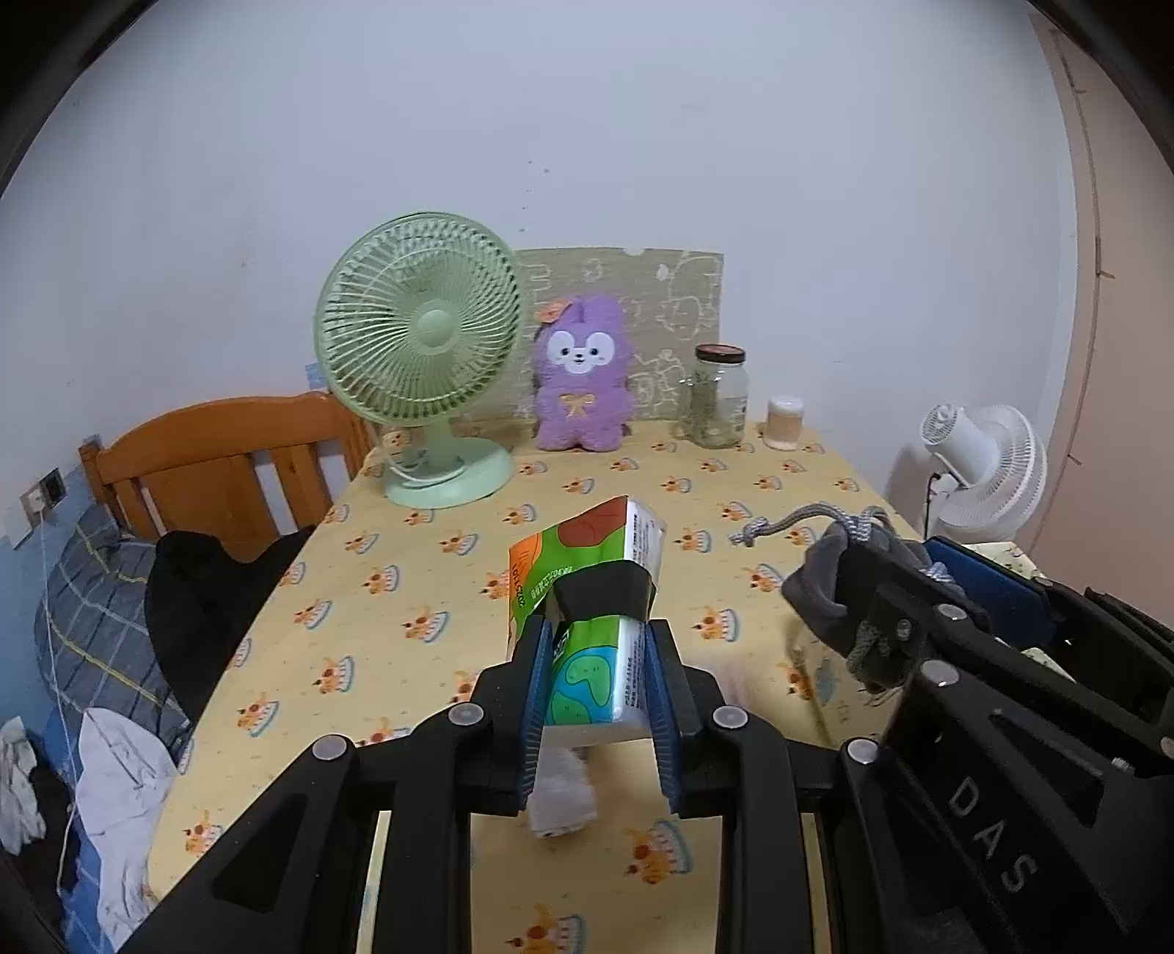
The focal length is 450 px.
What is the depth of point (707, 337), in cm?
65.6
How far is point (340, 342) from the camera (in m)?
0.340
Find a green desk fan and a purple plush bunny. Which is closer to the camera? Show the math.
Green desk fan: at (417, 319), depth ≈ 35.2 cm
Purple plush bunny: at (585, 349), depth ≈ 57.7 cm
Comparison: 35.2 < 57.7
Closer: green desk fan
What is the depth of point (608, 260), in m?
0.587
